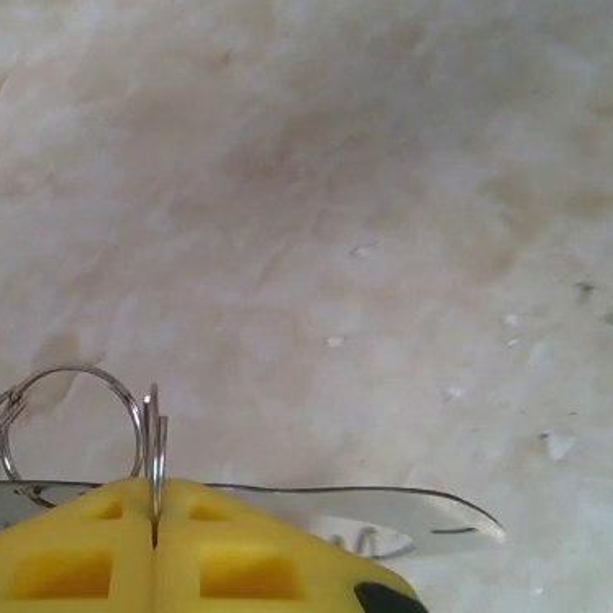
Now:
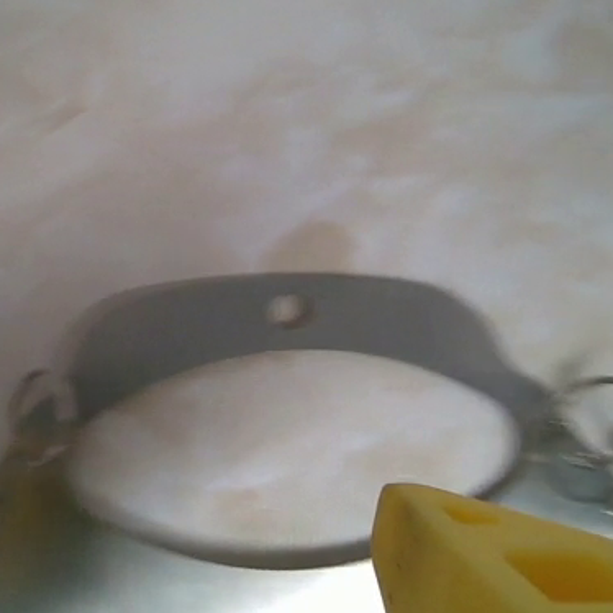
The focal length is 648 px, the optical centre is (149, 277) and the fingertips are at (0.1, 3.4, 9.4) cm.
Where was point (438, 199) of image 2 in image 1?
[121, 305]
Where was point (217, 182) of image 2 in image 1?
out of view
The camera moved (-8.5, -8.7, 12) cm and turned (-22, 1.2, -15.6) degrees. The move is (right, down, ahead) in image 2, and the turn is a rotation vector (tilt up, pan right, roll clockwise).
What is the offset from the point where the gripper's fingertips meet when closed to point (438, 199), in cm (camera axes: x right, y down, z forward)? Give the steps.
Same point in image 1: (121, 305)
Lens distortion: small
With the camera's turn undone = (121, 305) rotated by (22, -1.2, 15.6) degrees = (134, 39)
Shift in x = 134 - 438 = -304 px
Pixels from centre = 134 - 149 = -15 px
Depth = (focal length · move right - pixels from centre · move ahead) / shift = (648 · (-8.5) - (-15) · 12) / (-304) = (-5508 - (-180)) / (-304) = -5328 / (-304) = 17.5 cm
Right of the camera = (x - centre x) · depth / focal length = (438 - 149) · 17.5 / 648 = 7.8 cm
Down from the camera = (y - centre y) · depth / focal length = (199 - 277) · 17.5 / 648 = -2.1 cm
From the fingertips = (right, down, depth) - fingertips = (7.8, -2.1, 17.5) - (0.1, 3.4, 9.4) = (7.7, -5.5, 8.1) cm
Between the fingers? no
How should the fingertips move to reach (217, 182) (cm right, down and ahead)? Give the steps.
Same point in image 1: out of view, so can't triangulate
Estimated depth ≈ 17.0 cm
Right of the camera = (x - centre x) · depth / focal length = (217 - 149) · 17.0 / 648 = 1.8 cm
Down from the camera = (y - centre y) · depth / focal length = (182 - 277) · 17.0 / 648 = -2.5 cm
From the fingertips = (right, down, depth) - fingertips = (1.8, -2.5, 17.0) - (0.1, 3.4, 9.4) = (1.7, -5.9, 7.6) cm
Between the fingers? no
